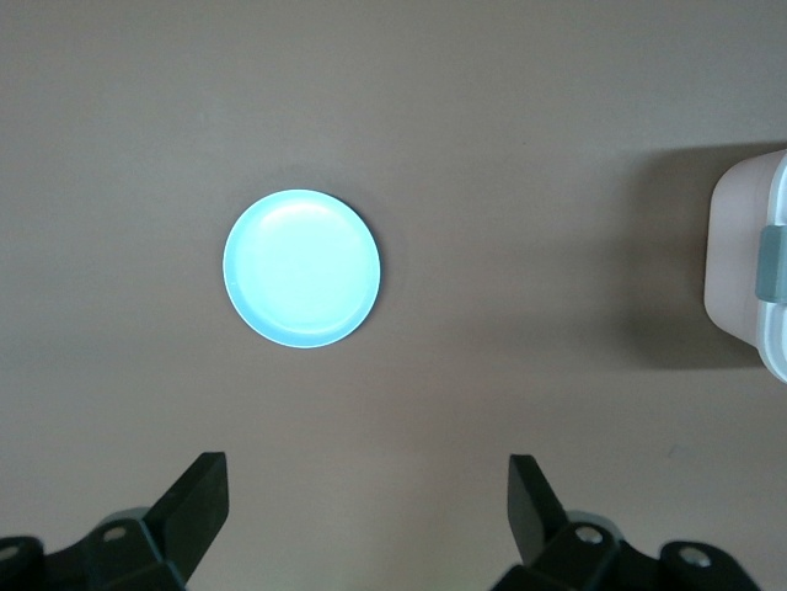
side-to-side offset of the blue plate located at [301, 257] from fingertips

10.3 cm left.

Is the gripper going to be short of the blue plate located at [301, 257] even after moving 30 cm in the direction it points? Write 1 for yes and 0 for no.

1

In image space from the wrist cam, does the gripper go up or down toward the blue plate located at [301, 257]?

Up.

